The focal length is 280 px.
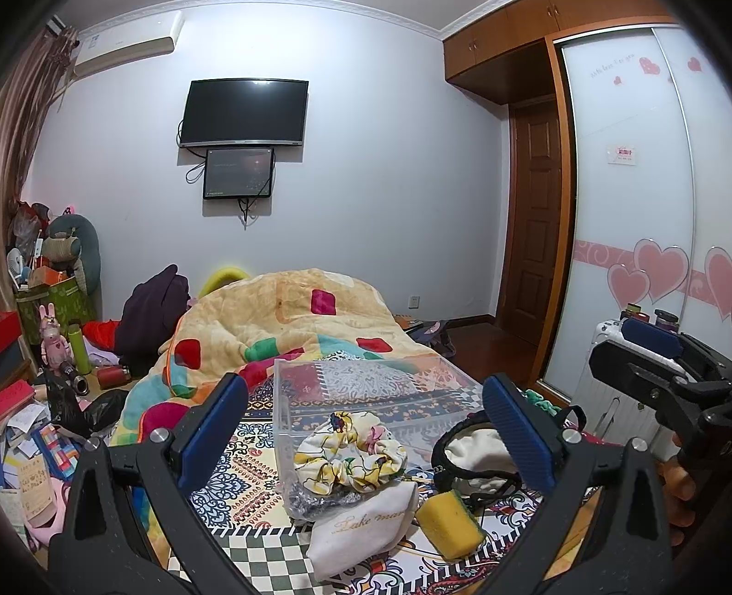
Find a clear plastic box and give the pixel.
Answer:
(366, 394)

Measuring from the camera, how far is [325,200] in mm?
1652

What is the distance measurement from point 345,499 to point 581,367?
140.7 centimetres

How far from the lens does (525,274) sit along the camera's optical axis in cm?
202.4

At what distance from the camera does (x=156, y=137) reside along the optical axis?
1123mm

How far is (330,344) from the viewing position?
66.9cm

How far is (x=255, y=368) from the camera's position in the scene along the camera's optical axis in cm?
56.3

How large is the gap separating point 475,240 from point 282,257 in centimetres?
152.2

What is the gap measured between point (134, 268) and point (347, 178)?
1.457 metres

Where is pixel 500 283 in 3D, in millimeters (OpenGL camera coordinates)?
(1189, 120, -2303)

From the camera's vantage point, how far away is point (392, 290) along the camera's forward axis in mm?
2011

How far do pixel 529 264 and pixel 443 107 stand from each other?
4.597 feet

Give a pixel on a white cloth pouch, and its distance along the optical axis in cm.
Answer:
(361, 527), 14.7 cm

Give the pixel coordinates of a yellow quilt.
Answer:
(283, 325)

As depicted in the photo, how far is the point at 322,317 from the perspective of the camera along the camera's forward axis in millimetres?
853

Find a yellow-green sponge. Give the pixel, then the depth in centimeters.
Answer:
(448, 518), 16.9 centimeters

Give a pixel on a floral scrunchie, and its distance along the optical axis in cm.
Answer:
(350, 453), 20.3 cm

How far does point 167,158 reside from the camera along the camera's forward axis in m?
1.203

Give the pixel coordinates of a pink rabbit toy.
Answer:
[51, 334]

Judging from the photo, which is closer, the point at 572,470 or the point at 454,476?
the point at 572,470

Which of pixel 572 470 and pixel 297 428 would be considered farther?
pixel 297 428

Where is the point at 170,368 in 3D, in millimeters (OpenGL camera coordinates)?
(-504, -184, -587)

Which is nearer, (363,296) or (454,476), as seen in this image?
(454,476)
